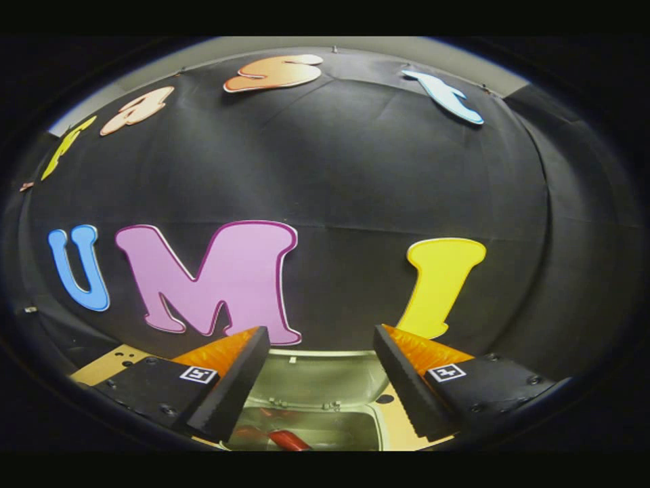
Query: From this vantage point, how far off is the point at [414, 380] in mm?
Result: I'd say 65 millimetres.
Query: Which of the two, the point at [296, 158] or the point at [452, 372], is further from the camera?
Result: The point at [296, 158].
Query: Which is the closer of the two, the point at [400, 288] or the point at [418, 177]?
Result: Pretty sure it's the point at [418, 177].
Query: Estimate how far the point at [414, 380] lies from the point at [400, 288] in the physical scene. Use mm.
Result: They're about 262 millimetres apart.
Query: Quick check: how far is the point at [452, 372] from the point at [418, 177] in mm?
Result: ~285 millimetres
